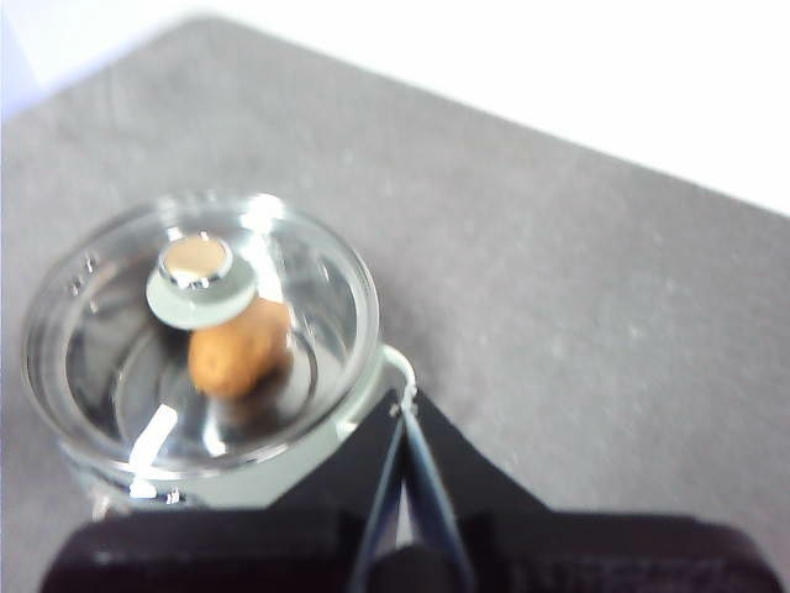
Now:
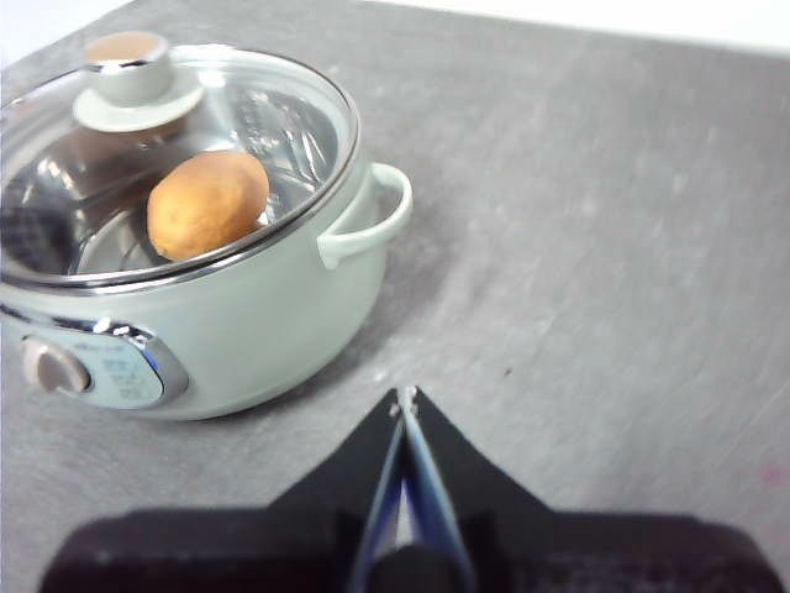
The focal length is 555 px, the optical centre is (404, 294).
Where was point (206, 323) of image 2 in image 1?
[244, 492]
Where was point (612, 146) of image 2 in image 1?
[585, 285]
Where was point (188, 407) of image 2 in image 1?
hidden
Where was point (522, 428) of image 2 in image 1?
hidden
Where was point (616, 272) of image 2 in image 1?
[573, 420]
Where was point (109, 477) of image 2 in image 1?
hidden
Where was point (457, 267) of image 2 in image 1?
[442, 397]
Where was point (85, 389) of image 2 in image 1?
hidden
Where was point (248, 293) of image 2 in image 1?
[280, 471]
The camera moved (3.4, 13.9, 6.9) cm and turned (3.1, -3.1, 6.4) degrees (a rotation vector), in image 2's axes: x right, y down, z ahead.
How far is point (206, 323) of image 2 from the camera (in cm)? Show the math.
In image 1: (244, 492)
Lens distortion: small
With the camera's turn undone = (244, 492) rotated by (-3.1, 3.1, -6.4) degrees = (298, 539)
Disparity in y = 539 - 323 = 216 px
Pixels from centre = 539 - 294 = 245 px
Depth = (focal length * move down - pixels from centre * move ahead) / disparity = (555 * 13.9 - 245 * 6.9) / 216 = (7714.5 - 1690.5) / 216 = 6024 / 216 = 27.9 cm
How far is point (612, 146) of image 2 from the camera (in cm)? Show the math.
In image 1: (585, 285)
Lens distortion: small
With the camera's turn undone = (585, 285) rotated by (-3.1, 3.1, -6.4) degrees = (618, 293)
Disparity in y = 293 - 146 = 147 px
Pixels from centre = 293 - 294 = -1 px
Depth = (focal length * move down - pixels from centre * move ahead) / disparity = (555 * 13.9 - (-1) * 6.9) / 147 = (7714.5 - (-6.9)) / 147 = 7721.4 / 147 = 52.5 cm
